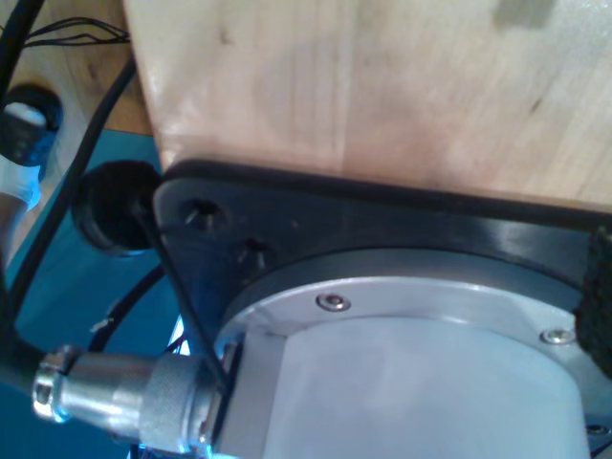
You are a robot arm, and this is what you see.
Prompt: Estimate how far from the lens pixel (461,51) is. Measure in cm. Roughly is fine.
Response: 10 cm

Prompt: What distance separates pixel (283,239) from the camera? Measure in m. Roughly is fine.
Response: 0.14 m

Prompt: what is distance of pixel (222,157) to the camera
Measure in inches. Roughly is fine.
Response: 5 in

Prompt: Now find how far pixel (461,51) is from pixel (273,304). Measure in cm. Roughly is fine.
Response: 8 cm

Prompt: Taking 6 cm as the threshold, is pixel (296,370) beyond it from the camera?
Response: yes

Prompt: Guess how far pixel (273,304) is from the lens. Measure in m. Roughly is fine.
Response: 0.15 m

